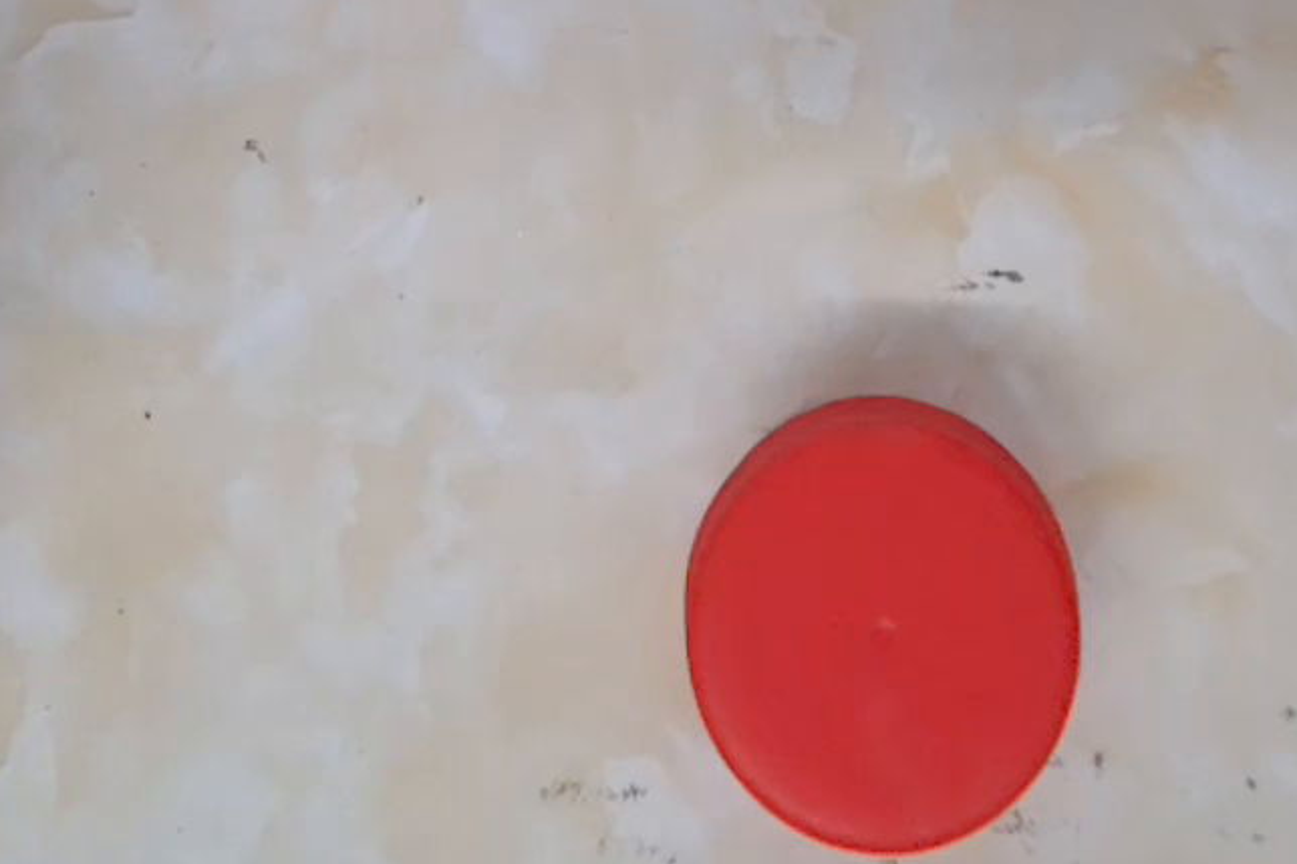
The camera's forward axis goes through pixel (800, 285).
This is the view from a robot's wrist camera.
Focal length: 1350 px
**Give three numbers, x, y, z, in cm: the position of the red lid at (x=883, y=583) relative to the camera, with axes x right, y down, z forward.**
[1.8, 5.4, 22.5]

